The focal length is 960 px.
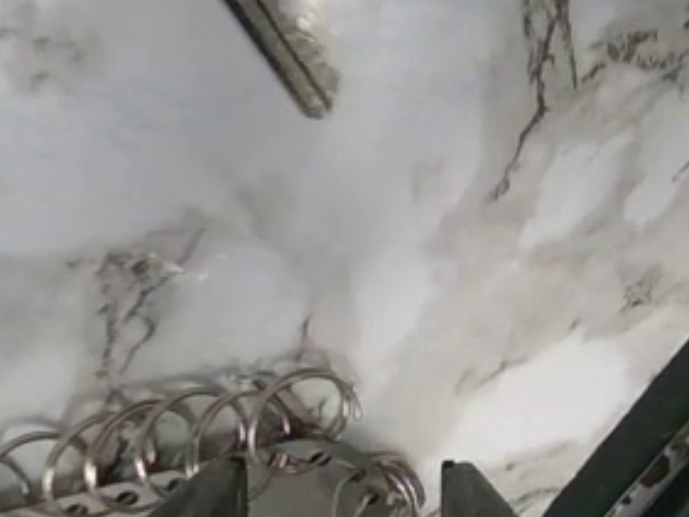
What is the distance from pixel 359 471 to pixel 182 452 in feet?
0.120

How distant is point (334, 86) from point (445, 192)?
0.029 m

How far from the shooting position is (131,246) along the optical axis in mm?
164

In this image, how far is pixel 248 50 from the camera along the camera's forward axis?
151 mm

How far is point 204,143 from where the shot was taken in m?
0.158

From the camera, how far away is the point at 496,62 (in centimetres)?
16.1

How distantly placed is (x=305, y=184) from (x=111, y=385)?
0.053m

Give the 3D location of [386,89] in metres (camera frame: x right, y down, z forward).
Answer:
(0.007, -0.027, 0.159)

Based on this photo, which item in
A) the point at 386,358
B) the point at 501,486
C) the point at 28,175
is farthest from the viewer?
the point at 501,486

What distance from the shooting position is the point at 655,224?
0.185 meters

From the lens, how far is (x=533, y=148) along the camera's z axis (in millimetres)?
170

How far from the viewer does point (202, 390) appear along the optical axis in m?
0.181

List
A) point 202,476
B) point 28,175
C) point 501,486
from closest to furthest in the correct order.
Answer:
point 202,476
point 28,175
point 501,486

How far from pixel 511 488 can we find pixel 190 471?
0.246 feet

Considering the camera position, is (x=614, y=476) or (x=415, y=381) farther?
(x=614, y=476)

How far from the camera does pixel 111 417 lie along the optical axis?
6.97 inches

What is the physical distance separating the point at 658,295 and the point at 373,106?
0.075m

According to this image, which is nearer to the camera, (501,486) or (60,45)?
(60,45)

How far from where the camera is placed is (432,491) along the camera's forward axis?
0.691 ft

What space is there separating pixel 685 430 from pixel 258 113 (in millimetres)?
136

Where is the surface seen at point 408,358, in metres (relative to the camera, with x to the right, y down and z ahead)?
(0.013, 0.020, 0.189)

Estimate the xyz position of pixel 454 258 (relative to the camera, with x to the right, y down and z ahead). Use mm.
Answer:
(21, 0, 179)

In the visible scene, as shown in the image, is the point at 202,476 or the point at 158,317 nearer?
the point at 202,476
